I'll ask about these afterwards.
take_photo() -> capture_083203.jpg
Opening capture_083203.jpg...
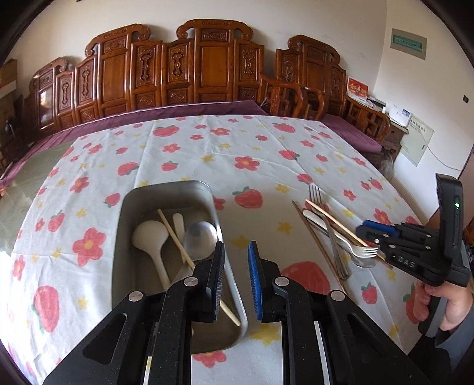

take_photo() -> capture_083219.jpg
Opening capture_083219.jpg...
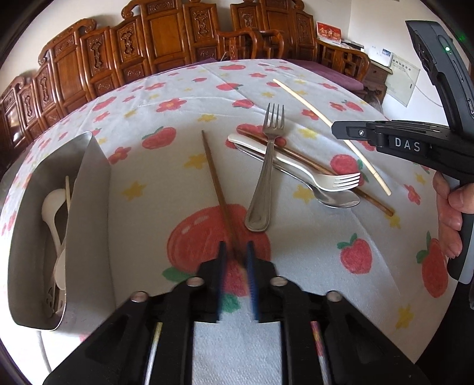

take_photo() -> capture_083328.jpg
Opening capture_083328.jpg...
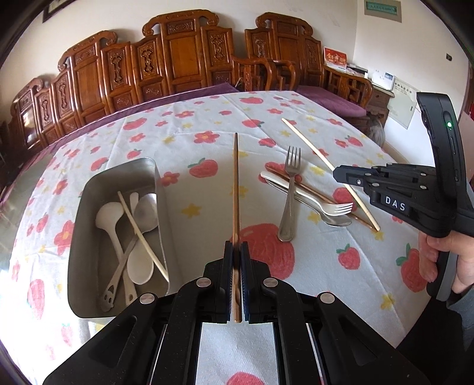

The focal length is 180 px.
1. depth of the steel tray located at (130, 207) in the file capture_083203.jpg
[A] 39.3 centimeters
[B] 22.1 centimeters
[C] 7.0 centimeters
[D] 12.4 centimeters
[B] 22.1 centimeters
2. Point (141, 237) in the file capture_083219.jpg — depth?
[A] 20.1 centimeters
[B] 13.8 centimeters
[B] 13.8 centimeters
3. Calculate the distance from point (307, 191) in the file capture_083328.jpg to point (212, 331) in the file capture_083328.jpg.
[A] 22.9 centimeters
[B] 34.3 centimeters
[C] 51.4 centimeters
[A] 22.9 centimeters
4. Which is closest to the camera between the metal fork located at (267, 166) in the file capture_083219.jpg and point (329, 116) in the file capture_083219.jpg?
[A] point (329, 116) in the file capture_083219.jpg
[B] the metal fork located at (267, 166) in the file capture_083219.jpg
[B] the metal fork located at (267, 166) in the file capture_083219.jpg
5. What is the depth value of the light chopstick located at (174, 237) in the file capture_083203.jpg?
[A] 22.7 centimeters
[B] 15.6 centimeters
[A] 22.7 centimeters
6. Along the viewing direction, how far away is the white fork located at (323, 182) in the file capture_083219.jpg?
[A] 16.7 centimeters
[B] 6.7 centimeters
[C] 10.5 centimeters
[A] 16.7 centimeters
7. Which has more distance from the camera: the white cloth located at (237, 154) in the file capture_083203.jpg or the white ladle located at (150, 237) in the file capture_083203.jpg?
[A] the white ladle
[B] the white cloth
[B] the white cloth
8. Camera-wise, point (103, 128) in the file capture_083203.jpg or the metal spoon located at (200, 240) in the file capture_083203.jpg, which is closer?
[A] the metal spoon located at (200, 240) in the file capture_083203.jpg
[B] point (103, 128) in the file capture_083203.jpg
[A] the metal spoon located at (200, 240) in the file capture_083203.jpg
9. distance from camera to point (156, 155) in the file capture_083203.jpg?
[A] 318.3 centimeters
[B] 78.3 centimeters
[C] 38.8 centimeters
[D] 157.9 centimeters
[C] 38.8 centimeters
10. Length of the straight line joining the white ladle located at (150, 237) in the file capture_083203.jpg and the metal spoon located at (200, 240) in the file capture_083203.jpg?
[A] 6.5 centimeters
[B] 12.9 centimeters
[A] 6.5 centimeters
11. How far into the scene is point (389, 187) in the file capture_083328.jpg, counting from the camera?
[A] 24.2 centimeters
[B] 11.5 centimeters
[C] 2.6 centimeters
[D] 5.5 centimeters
[B] 11.5 centimeters
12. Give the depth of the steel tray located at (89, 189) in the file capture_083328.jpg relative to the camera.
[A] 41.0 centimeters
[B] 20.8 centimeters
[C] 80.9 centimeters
[B] 20.8 centimeters
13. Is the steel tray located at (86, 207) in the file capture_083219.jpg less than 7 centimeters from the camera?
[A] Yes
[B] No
[B] No
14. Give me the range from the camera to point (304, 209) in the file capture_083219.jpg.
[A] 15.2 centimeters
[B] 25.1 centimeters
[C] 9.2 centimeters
[A] 15.2 centimeters
